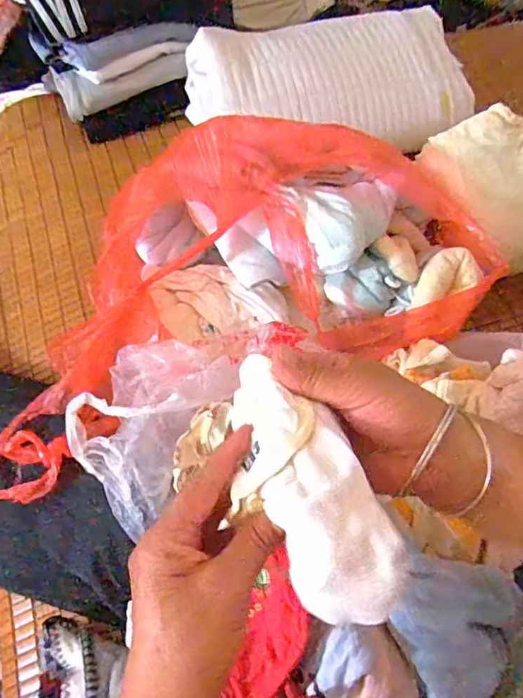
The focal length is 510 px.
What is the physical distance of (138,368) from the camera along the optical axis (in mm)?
469

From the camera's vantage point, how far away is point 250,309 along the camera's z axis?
58.5 centimetres

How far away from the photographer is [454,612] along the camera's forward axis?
341 mm

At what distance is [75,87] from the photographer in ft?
2.696

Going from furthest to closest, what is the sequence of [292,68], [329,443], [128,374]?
[292,68] > [128,374] > [329,443]

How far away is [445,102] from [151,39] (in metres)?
0.474

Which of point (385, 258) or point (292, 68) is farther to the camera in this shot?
point (292, 68)

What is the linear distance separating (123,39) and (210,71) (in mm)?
169

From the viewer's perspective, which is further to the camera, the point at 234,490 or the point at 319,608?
the point at 234,490

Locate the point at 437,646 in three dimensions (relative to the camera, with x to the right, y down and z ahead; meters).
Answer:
(0.119, 0.201, 0.346)

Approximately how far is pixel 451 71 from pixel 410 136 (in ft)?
0.400

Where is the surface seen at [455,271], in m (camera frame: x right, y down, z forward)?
(0.202, -0.081, 0.543)

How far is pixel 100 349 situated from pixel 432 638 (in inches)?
15.72

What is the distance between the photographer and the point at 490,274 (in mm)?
558

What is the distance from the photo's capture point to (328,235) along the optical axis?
20.19 inches

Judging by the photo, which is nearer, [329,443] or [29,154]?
[329,443]

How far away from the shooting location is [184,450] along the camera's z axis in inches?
17.00

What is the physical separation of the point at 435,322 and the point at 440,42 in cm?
55.2

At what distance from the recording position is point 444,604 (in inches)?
13.54

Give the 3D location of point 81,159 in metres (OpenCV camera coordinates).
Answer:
(-0.299, -0.314, 0.854)

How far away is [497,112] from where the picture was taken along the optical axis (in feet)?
1.926

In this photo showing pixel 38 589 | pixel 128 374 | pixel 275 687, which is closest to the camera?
pixel 275 687

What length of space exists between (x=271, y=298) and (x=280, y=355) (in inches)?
12.19
